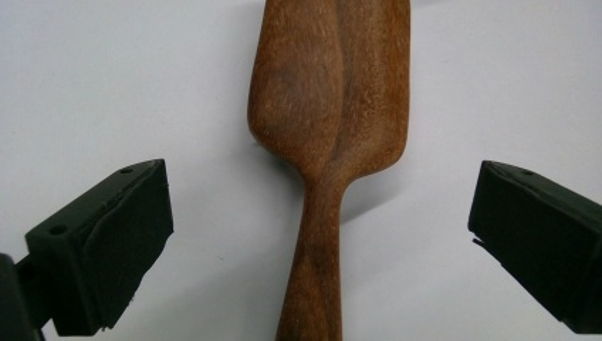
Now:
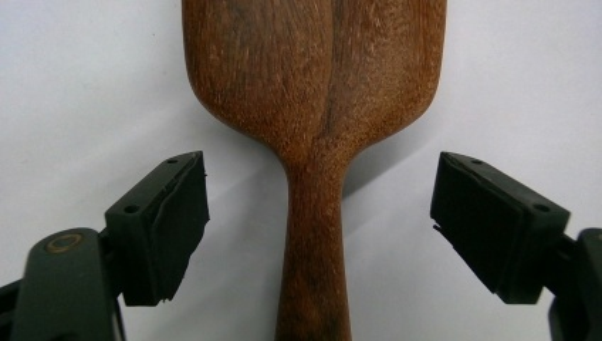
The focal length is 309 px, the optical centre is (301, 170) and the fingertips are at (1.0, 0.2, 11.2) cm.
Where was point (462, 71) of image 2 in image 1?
[421, 151]
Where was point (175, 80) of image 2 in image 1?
[227, 128]
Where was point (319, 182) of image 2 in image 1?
[327, 191]
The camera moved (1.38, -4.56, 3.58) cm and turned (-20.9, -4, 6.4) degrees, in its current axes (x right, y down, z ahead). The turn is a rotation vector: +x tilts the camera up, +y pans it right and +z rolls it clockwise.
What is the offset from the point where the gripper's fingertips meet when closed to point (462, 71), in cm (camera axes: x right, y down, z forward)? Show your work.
Same point in image 1: (421, 151)
Lens distortion: small
Corrected for the turn = (421, 151) rotated by (20.9, 4, -6.4) degrees = (451, 10)
Disparity in y = 10 − 71 = -61 px
Pixels from centre = 10 − 170 = -160 px
Depth = (focal length × move down − pixels from centre × move ahead) / disparity = (309 × (-4.56) − (-160) × 3.58) / (-61) = (-1409.04 − (-572.8)) / (-61) = -836.24 / (-61) = 13.7 cm
Right of the camera = (x − centre x) × depth / focal length = (462 − 301) × 13.7 / 309 = 7.1 cm
Down from the camera = (y − centre y) × depth / focal length = (71 − 170) × 13.7 / 309 = -4.4 cm
Offset = (right, down, depth) − fingertips = (7.1, -4.4, 13.7) − (1.0, 0.2, 11.2) = (6.1, -4.6, 2.5) cm
If I closed now, would that point be between the fingertips? no
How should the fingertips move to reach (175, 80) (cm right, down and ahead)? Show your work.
Same point in image 1: (227, 128)
Lens distortion: small
Corrected for the turn = (227, 128) rotated by (20.9, 4, -6.4) degrees = (231, 12)
Disparity in y = 12 − 80 = -68 px
Pixels from centre = 12 − 170 = -158 px
Depth = (focal length × move down − pixels from centre × move ahead) / disparity = (309 × (-4.56) − (-158) × 3.58) / (-68) = (-1409.04 − (-565.64)) / (-68) = -843.4 / (-68) = 12.4 cm
Right of the camera = (x − centre x) × depth / focal length = (175 − 301) × 12.4 / 309 = -5.1 cm
Down from the camera = (y − centre y) × depth / focal length = (80 − 170) × 12.4 / 309 = -3.6 cm
Offset = (right, down, depth) − fingertips = (-5.1, -3.6, 12.4) − (1.0, 0.2, 11.2) = (-6.1, -3.8, 1.2) cm
If I closed now, would that point be between the fingertips? no
